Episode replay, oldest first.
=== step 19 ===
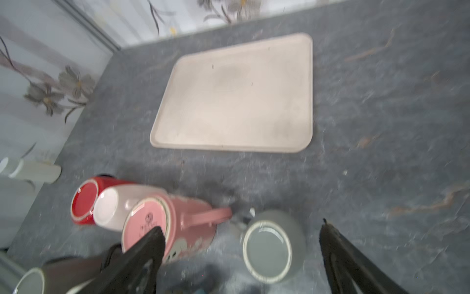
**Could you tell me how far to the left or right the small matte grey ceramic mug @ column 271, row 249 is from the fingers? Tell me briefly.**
My estimate is 0.033 metres right.

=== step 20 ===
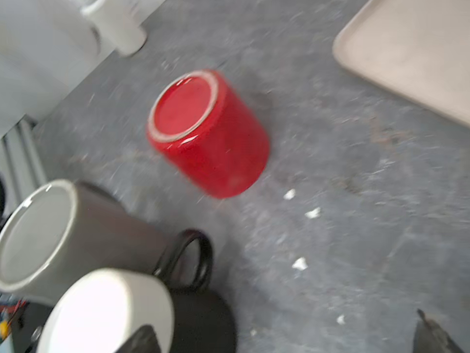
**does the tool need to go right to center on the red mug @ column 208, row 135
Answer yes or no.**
No.

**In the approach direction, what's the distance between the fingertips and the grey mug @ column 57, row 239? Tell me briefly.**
0.121 metres in the pointing direction.

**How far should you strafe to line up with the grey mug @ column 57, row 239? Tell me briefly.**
Maybe 0.156 metres left.

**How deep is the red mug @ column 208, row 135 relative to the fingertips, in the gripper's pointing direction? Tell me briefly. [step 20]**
About 0.183 metres, forward only.

